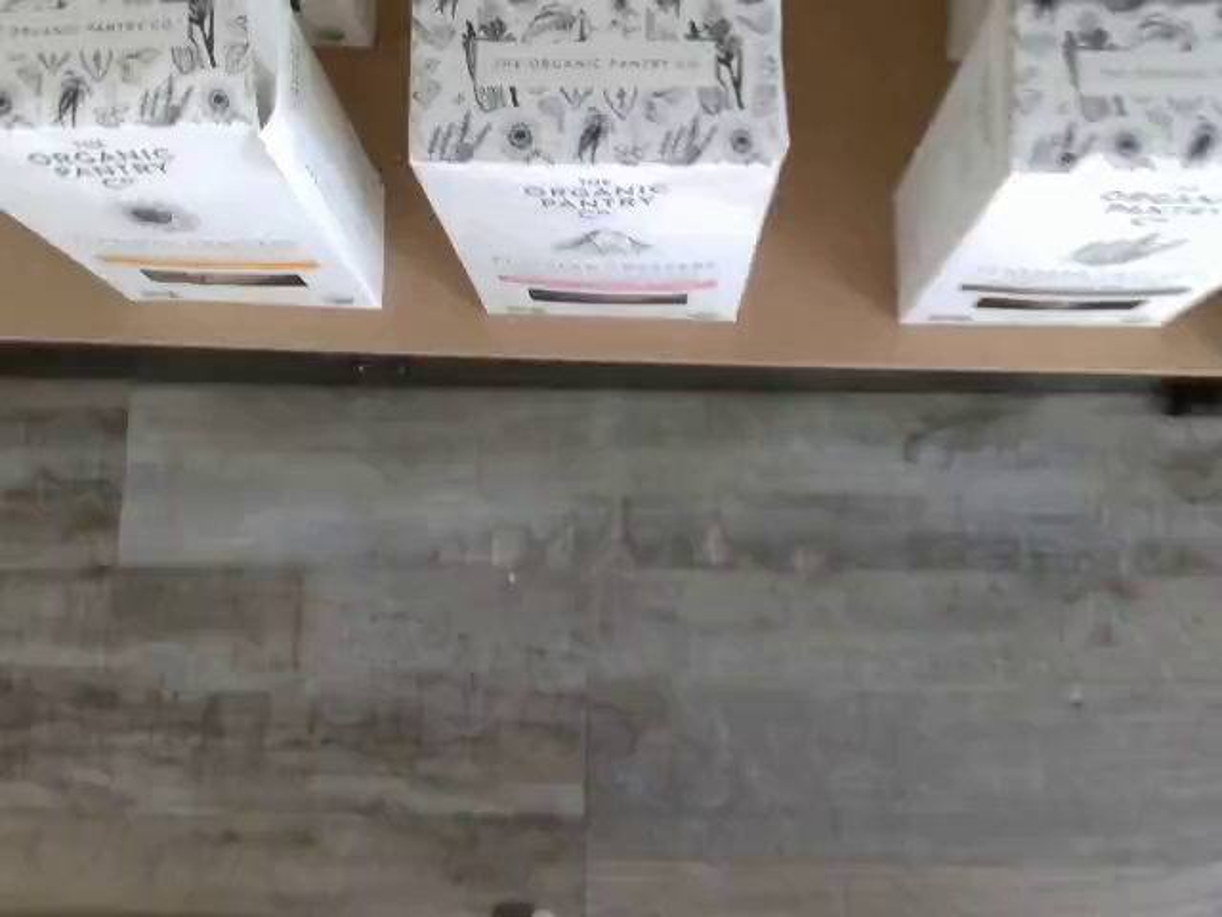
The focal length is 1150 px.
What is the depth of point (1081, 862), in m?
0.573
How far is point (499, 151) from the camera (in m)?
0.371
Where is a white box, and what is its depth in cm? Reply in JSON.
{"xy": [1070, 182], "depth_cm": 37.3}
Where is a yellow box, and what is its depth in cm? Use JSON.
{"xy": [174, 172], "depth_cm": 40.7}
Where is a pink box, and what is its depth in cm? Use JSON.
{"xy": [596, 172], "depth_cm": 37.5}
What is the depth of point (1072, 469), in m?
0.608
